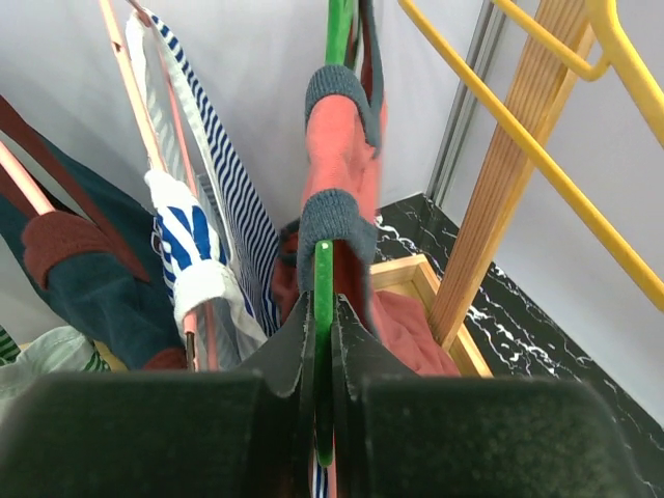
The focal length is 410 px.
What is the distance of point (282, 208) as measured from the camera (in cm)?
62.3

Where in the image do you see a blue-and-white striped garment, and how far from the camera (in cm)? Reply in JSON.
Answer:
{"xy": [193, 233], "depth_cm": 12.7}

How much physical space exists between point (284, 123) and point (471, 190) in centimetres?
37.4

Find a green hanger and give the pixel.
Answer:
(324,272)

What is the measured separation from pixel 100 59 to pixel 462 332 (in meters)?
0.504

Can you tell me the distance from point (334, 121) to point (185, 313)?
0.081m

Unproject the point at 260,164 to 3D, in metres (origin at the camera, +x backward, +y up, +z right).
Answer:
(-0.541, 0.118, -0.097)

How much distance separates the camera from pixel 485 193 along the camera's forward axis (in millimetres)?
382

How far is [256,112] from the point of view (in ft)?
1.582

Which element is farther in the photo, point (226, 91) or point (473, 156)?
point (473, 156)

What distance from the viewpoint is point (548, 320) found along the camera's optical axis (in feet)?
2.009

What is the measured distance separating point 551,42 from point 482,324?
43.5 cm

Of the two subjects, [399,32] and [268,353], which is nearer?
[268,353]

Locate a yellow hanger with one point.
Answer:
[519,137]

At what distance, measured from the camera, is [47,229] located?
0.433 feet

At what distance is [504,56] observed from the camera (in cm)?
55.7

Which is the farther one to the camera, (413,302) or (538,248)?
(538,248)

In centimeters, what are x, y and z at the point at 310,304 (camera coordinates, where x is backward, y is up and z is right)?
(-12.7, -1.6, -0.7)

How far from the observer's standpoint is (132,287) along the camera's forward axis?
137 mm

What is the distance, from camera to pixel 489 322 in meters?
0.606
